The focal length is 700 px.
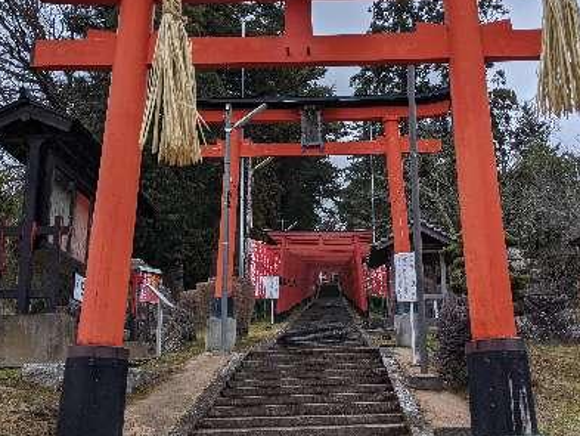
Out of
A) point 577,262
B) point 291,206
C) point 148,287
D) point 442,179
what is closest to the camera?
point 148,287

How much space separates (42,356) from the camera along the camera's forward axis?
1038 cm

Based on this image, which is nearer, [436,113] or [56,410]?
[56,410]

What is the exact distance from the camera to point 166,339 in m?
15.9

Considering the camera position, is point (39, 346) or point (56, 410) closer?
point (56, 410)

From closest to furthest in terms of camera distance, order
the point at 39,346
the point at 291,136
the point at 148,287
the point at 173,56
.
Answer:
1. the point at 173,56
2. the point at 39,346
3. the point at 148,287
4. the point at 291,136

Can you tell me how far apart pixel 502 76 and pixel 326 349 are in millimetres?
18950

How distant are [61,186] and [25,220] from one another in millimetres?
1473

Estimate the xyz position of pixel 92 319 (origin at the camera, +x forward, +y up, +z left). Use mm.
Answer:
(6976, -998, 1938)

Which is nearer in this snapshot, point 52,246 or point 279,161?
point 52,246

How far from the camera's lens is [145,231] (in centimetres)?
2161

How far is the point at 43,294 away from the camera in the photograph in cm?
1071

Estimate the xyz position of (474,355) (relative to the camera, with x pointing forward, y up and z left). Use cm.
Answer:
(696, -138, -186)

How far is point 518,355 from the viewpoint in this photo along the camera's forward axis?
6.81 meters

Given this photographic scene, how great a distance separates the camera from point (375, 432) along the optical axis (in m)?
7.92

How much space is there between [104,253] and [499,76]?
23507 mm

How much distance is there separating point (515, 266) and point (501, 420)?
7719mm

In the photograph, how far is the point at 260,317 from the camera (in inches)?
1029

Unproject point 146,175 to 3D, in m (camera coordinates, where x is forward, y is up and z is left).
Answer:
(21.16, 1.30, 4.29)

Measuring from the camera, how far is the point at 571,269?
17.3 meters

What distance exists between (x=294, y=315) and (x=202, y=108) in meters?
14.2

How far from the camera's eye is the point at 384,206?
35949 mm

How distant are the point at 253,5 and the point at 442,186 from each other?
10.1m
